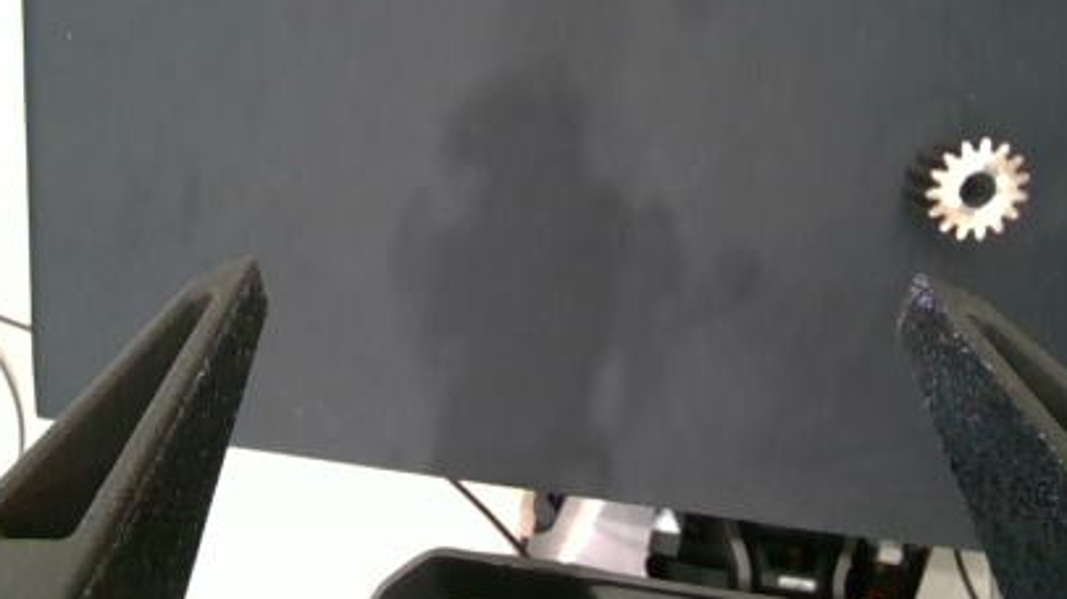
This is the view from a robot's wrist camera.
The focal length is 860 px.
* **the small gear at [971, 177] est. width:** 4.1 cm
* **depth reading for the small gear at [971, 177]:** 35.4 cm
